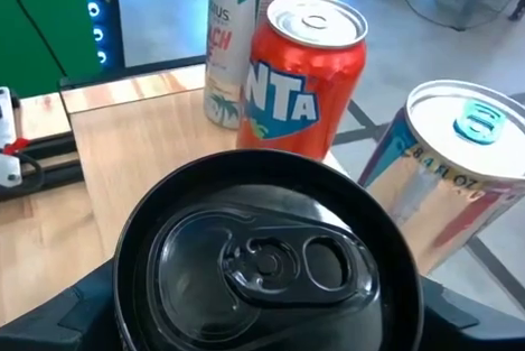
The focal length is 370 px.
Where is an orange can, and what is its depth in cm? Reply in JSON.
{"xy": [298, 77], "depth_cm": 19.0}
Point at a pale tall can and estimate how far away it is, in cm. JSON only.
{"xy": [226, 51], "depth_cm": 25.6}
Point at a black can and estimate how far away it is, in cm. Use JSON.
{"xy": [266, 269], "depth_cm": 6.6}
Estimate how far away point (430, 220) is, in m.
0.140
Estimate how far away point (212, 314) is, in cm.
6.4
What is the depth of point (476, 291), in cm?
133.0
